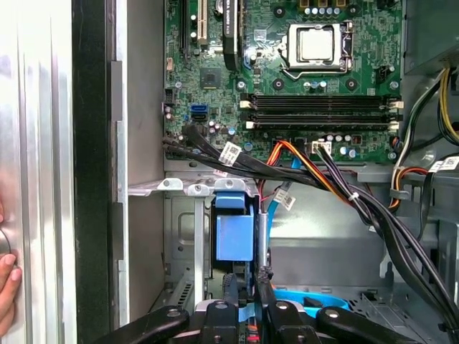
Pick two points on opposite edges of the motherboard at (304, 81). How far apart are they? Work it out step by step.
True span ≈ 24.3 cm
Endpoints: (165, 81), (399, 81)
Span in pixels = 399 - 165 = 234 px
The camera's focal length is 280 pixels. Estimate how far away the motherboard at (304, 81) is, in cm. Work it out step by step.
Depth = focal length × true span / span in pixels = 280 × 24.3 / 234 = 29.1 cm
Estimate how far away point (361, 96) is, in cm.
28.5
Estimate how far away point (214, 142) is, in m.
0.30
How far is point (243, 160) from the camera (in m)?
0.23
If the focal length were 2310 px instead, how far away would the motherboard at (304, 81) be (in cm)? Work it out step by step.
Depth = focal length × true span / span in pixels = 2310 × 24.3 / 234 = 239.9 cm
